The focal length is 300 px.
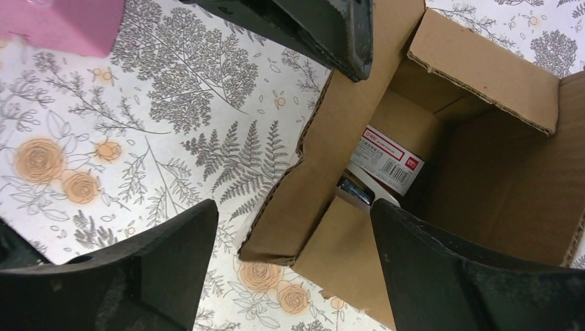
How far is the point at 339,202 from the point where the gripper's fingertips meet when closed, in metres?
0.03

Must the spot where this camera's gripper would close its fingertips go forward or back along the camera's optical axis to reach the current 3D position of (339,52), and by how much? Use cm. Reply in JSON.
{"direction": "back", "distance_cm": 3.2}

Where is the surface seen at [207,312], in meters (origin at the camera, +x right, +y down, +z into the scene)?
(-0.080, 0.130, 0.270)

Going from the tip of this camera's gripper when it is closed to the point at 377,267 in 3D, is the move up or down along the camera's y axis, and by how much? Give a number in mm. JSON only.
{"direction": "down", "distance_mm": 36}

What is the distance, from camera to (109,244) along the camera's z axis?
10.28 inches

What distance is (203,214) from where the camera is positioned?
0.13 m

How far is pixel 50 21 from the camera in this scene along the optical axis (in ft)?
0.71

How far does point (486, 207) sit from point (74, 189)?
0.32 meters

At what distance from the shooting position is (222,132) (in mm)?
277

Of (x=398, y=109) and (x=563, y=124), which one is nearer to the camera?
(x=563, y=124)

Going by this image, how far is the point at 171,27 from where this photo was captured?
274 mm

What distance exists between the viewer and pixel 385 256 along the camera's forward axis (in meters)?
0.13

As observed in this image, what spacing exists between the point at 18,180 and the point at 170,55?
0.555 ft

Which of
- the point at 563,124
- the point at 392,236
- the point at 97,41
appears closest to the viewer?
the point at 392,236

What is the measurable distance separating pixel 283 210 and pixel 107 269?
82 mm

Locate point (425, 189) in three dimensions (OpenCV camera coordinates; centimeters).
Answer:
(12.4, 2.0, 28.4)

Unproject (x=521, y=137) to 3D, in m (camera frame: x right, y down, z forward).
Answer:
(0.143, -0.020, 0.186)

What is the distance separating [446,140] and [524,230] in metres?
0.15

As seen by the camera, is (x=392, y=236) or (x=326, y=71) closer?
(x=392, y=236)

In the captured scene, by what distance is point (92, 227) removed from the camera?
260 mm

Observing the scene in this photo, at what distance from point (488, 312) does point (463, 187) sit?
0.18 meters

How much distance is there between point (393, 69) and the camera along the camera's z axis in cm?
16.9

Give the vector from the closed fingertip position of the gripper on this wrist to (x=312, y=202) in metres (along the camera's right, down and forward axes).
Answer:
(0.010, -0.001, 0.001)

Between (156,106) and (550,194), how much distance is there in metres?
0.29

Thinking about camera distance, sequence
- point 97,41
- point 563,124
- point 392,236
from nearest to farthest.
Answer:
1. point 392,236
2. point 563,124
3. point 97,41

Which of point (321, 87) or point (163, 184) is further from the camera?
point (321, 87)

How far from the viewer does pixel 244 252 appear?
130 millimetres
